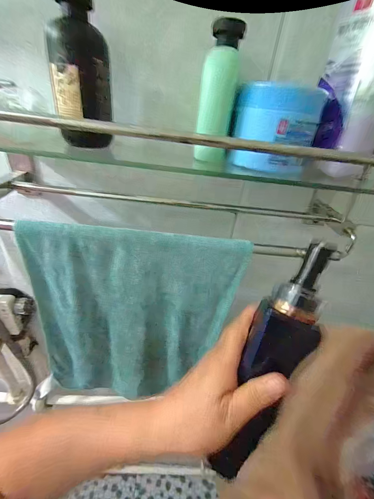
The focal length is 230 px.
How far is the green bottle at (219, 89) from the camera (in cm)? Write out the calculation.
Opposite edges: (229, 17), (206, 162)
Physical size ≈ 17.5 cm
Apparent size = sqrt((229 - 206)^2 + (162 - 17)^2) = 147 px
Distance from the camera = focal length * physical size / apparent size = 230 * 17.5 / 147 = 27.4 cm
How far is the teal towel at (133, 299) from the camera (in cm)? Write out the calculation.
Opposite edges: (17, 247), (251, 247)
Physical size ≈ 41.1 cm
Apparent size = 251 - 17 = 234 px
Distance from the camera = focal length * physical size / apparent size = 230 * 41.1 / 234 = 40.4 cm
